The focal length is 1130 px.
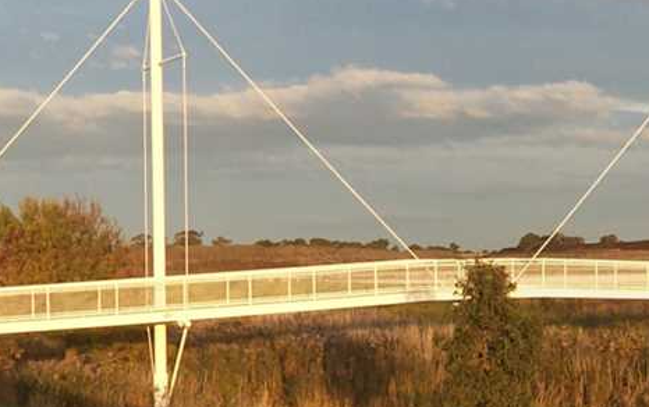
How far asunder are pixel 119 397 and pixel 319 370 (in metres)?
7.39

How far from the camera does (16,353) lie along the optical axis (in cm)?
3552

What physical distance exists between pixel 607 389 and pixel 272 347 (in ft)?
39.5

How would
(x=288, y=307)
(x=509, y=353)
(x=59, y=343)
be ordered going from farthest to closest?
1. (x=59, y=343)
2. (x=288, y=307)
3. (x=509, y=353)

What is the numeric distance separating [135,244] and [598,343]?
44588mm

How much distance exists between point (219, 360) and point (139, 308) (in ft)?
24.6

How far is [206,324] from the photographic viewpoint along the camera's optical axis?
4512cm

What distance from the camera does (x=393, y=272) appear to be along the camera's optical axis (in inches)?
1270

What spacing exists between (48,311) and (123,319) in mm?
1968

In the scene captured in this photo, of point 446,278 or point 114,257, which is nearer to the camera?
point 446,278

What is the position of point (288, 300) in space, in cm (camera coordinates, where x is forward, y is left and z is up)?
(3160, 99, -271)

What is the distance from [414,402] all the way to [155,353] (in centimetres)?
726

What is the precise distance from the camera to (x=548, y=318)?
49156 millimetres

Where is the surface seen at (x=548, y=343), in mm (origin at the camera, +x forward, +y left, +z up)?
(33666, -6776, -4245)

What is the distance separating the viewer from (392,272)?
106 ft

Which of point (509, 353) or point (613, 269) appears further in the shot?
point (613, 269)

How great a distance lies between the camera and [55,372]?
32.8 m

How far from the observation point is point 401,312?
52789 millimetres

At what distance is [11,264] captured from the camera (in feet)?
129

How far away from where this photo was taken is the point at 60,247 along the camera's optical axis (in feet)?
130

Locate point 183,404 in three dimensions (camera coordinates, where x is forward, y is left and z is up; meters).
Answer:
(29.98, 3.73, -5.33)

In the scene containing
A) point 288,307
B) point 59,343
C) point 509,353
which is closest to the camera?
point 509,353

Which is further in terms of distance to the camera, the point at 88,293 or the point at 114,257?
the point at 114,257
